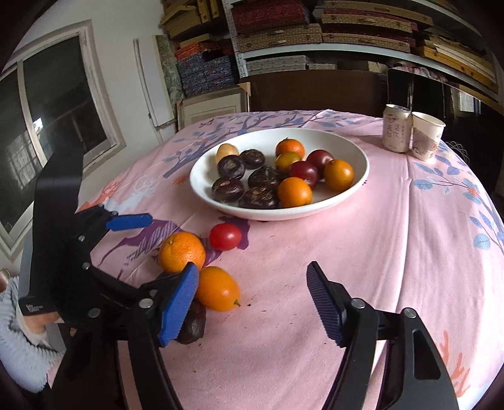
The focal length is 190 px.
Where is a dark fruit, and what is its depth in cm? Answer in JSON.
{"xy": [231, 165], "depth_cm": 26.8}
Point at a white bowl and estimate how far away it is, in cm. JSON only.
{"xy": [203, 172], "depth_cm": 28.9}
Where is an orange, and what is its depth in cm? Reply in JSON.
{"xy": [181, 248], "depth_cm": 16.4}
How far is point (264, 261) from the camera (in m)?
0.182
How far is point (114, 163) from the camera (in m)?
1.057
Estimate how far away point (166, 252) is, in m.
0.161
